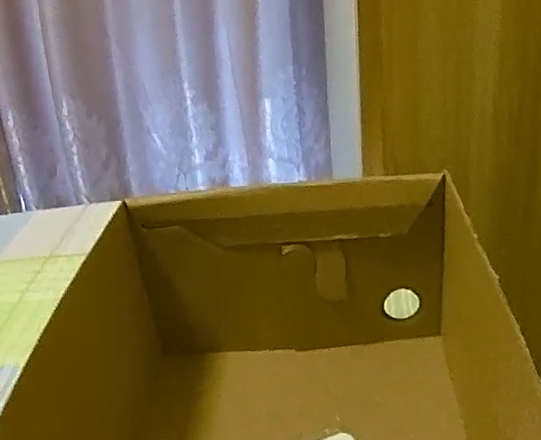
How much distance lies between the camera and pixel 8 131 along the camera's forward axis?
1523 millimetres

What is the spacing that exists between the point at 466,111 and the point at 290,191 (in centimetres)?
35.1

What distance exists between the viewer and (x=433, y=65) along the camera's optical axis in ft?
2.08

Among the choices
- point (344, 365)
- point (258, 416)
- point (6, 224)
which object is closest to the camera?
point (258, 416)

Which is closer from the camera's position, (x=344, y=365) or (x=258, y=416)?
(x=258, y=416)

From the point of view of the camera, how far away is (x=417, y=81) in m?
0.64

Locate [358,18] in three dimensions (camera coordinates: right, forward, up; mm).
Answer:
(85, 617, 208)

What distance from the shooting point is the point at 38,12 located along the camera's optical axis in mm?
1423

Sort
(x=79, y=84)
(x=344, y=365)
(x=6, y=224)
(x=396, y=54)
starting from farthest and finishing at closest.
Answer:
(x=79, y=84) > (x=6, y=224) > (x=396, y=54) > (x=344, y=365)

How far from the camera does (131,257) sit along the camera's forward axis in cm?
40.6

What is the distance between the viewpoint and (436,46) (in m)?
0.62

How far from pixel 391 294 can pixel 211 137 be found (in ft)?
3.97

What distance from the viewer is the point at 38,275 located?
1.932 ft

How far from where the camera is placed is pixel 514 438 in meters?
0.23

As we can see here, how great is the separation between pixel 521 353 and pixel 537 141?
51.0 cm

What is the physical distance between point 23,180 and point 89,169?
0.618 feet

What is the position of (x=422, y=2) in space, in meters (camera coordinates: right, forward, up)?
(0.149, 0.604, 0.227)

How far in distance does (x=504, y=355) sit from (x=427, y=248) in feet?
0.50

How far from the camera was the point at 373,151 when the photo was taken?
682mm

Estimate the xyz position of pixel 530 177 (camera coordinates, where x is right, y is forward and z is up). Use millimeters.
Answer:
(301, 688, 55)

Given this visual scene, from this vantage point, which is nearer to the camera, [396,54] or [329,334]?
[329,334]

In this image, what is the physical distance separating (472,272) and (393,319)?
12.2cm

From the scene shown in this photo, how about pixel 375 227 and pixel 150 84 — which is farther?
pixel 150 84
